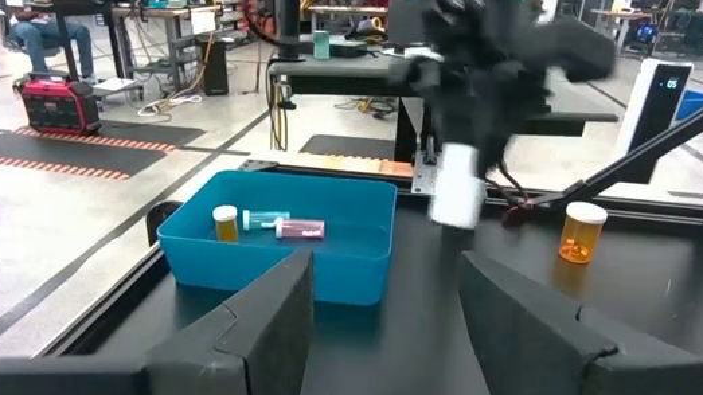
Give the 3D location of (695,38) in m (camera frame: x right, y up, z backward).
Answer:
(3.520, 1.630, -4.405)

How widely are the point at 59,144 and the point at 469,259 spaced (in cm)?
353.6

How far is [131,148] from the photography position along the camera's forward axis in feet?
9.682

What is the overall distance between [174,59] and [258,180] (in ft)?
12.309

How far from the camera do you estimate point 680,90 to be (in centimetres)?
155.2

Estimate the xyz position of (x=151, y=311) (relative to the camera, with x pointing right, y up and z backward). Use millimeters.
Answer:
(-207, -117, -449)

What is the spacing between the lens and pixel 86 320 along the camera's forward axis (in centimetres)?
41.7

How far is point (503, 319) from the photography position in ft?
0.270

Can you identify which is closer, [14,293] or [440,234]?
[440,234]

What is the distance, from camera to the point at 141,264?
0.494 metres

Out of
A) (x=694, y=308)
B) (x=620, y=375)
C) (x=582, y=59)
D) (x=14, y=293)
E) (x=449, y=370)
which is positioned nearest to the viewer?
(x=620, y=375)

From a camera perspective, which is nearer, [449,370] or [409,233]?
[449,370]

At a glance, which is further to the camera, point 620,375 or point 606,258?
point 606,258

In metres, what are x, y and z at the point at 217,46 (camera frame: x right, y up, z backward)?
(-1.206, 1.356, -3.869)

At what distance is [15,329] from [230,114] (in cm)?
243.7

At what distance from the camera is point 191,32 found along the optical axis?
394.2cm

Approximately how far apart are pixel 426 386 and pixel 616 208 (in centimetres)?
45.6

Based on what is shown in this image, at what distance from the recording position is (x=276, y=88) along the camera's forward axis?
988mm

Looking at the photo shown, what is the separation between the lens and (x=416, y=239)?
58.3cm

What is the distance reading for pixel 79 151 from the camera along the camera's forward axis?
287.9cm

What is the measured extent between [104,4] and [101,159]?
154.2cm

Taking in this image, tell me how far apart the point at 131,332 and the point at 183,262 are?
0.084 m

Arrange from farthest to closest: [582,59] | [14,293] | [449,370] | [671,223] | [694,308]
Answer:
[14,293], [671,223], [694,308], [449,370], [582,59]
